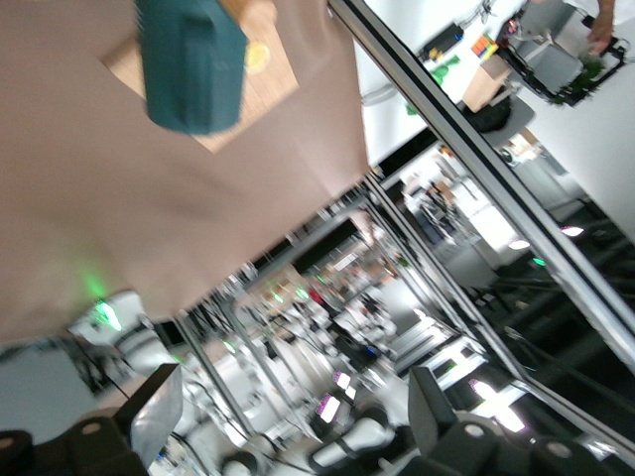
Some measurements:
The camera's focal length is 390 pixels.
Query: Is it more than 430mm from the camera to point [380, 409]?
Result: Yes.
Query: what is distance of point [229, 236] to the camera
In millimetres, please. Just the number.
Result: 1420
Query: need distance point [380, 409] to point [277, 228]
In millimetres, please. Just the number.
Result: 933
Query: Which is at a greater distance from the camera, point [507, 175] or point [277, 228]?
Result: point [277, 228]
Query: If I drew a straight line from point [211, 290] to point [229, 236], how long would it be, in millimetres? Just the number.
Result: 575
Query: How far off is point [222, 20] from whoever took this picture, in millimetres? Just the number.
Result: 241
